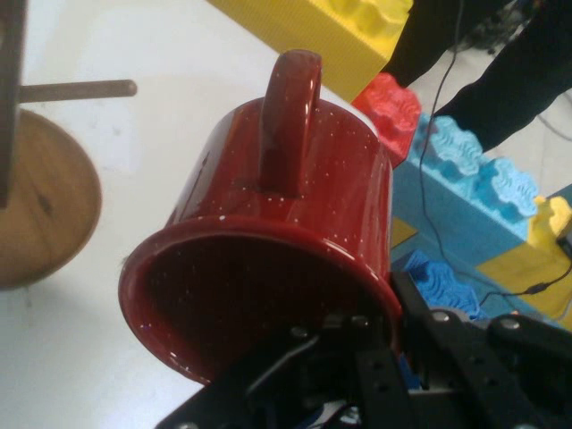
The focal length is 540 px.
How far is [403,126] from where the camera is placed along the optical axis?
91.0 cm

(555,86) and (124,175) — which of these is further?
(555,86)

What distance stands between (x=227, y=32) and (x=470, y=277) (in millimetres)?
732

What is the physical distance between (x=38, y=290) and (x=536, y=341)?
0.346 metres

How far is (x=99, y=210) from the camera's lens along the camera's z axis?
0.420 meters

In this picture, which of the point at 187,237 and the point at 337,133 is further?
the point at 337,133

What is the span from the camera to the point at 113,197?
1.439 ft

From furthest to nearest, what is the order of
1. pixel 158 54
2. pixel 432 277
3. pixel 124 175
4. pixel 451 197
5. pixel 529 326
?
pixel 451 197, pixel 432 277, pixel 158 54, pixel 124 175, pixel 529 326

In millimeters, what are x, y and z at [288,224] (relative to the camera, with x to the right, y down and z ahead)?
(0, 3, 135)

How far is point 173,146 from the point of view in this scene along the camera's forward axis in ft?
1.592

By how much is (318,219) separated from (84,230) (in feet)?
1.008

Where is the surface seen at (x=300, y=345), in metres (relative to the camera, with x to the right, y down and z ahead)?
(0.003, 0.032, 0.131)

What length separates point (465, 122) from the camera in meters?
0.997

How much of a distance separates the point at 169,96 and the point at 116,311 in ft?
0.693

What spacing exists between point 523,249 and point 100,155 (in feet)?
2.592

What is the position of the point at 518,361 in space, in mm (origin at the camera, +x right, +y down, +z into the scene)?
(56, 35, 131)

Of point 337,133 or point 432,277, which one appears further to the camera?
point 432,277

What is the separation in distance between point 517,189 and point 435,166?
0.462ft

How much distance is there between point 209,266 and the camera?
8.01 inches

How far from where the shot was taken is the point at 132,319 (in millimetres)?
168

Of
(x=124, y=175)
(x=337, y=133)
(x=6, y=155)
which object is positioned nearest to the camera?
(x=337, y=133)

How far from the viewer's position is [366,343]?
136mm

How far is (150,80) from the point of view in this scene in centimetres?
50.5
